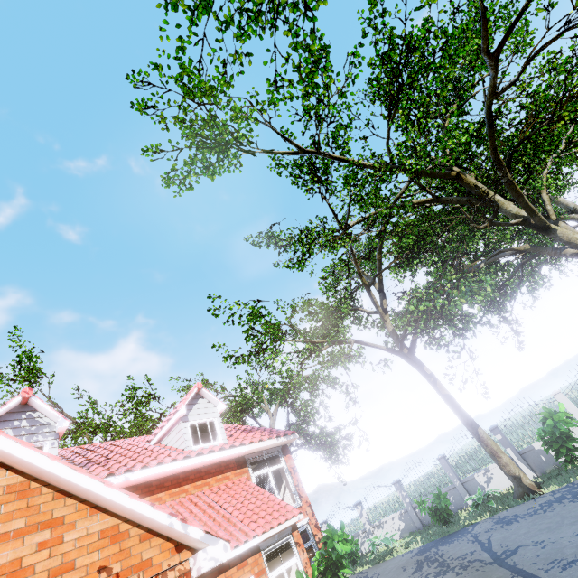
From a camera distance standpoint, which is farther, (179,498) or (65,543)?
(179,498)

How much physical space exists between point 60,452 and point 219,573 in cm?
916

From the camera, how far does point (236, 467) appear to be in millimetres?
12070

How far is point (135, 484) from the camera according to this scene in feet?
31.1

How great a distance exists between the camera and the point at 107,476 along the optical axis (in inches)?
347

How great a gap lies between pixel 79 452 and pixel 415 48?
2084 centimetres

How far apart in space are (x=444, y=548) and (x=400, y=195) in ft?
54.4

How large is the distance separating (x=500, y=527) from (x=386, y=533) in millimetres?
7911

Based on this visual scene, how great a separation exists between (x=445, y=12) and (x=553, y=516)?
1801 centimetres

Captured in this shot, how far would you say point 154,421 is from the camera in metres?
20.0

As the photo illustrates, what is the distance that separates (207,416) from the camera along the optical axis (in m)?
12.9

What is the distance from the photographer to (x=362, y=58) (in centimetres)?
904

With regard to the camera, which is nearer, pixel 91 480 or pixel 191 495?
pixel 91 480

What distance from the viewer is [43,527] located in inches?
139

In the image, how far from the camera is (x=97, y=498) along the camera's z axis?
3.89 meters

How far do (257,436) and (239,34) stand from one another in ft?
47.9

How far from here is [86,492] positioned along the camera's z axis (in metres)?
3.85

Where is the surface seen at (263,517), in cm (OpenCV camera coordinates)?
(-83, 741, 935)

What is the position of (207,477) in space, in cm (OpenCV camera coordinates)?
(-313, 721, 1106)

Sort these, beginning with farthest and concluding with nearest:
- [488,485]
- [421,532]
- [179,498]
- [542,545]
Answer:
1. [421,532]
2. [488,485]
3. [179,498]
4. [542,545]

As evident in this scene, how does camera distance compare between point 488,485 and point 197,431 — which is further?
point 488,485

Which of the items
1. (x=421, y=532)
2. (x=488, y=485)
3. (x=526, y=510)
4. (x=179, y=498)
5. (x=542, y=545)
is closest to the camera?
(x=542, y=545)

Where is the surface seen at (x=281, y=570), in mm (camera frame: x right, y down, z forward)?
(-226, 8274, 8500)
